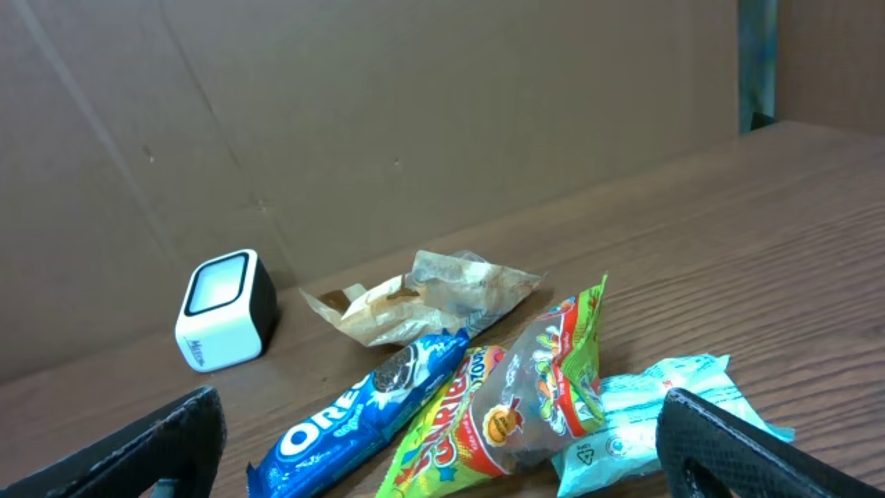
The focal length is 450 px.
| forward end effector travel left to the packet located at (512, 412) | 12 cm |
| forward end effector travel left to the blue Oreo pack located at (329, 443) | 15 cm |
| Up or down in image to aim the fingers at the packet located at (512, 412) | down |
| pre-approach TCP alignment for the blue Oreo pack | 8 cm left, 18 cm down |
